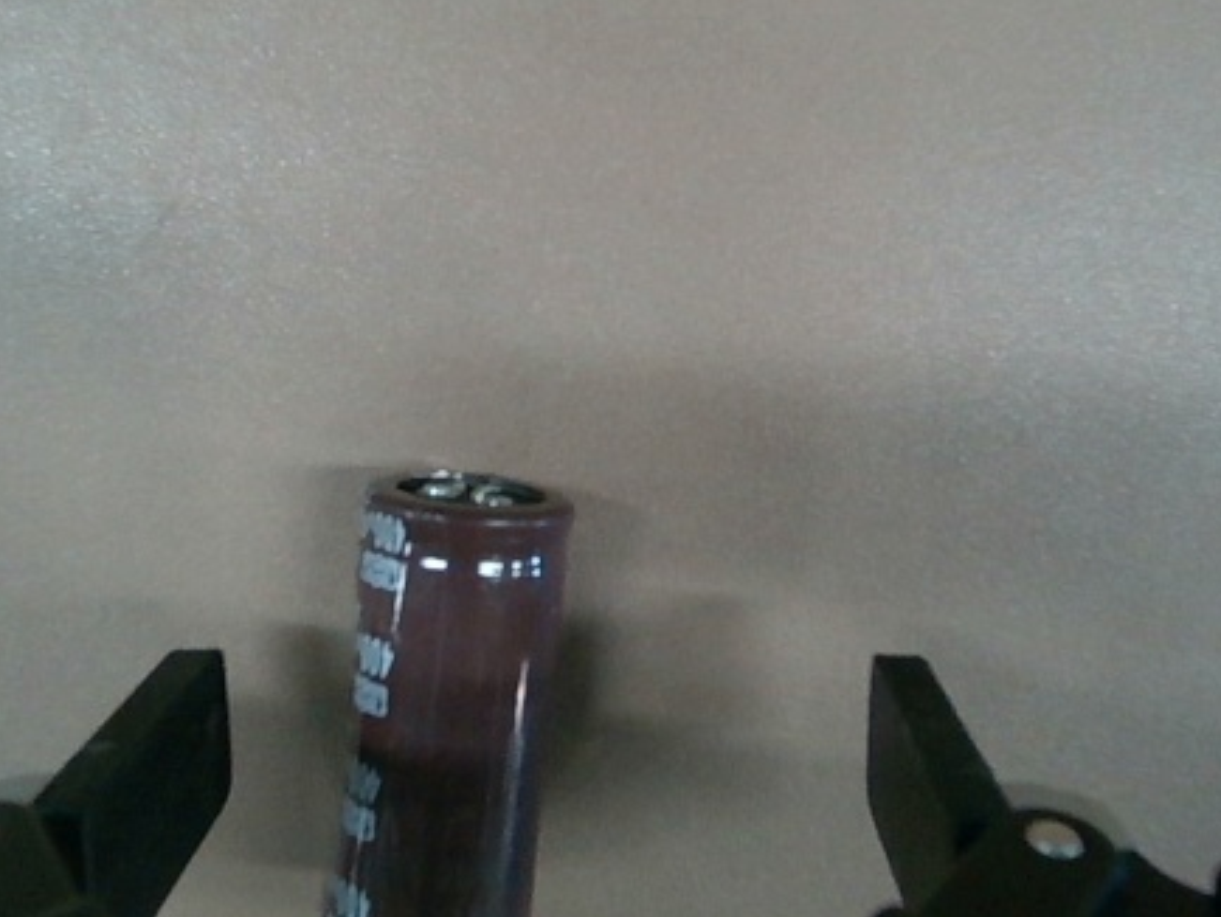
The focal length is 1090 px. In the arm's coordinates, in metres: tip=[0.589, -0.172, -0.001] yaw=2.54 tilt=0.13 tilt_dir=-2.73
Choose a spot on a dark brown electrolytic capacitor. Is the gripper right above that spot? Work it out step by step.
Dark brown electrolytic capacitor: pixel (457, 713)
Going straight down, the gripper lands at: (548, 714)
Offset right in the picture ≈ -0.012 m
Offset up in the picture ≈ 0.009 m
Picture right, in the arm's axes = (cos(yaw), sin(yaw)) = (cos(2.54), sin(2.54)) = (-0.824, 0.566)
Picture up, in the arm's axes = (-sin(yaw), cos(yaw)) = (-0.566, -0.824)
Move = offset right × picture right + offset up × picture up = -0.012 × (-0.824, 0.566) + 0.009 × (-0.566, -0.824) = (0.005, -0.014) m
Target = tip + move = (0.589, -0.172) + (0.005, -0.014) = (0.594, -0.186) m
Distance to move = √(0.005² + (-0.014)²) = 0.015 m
Lined up (within 0.02 m)? 0.015 < 0.02, so yes
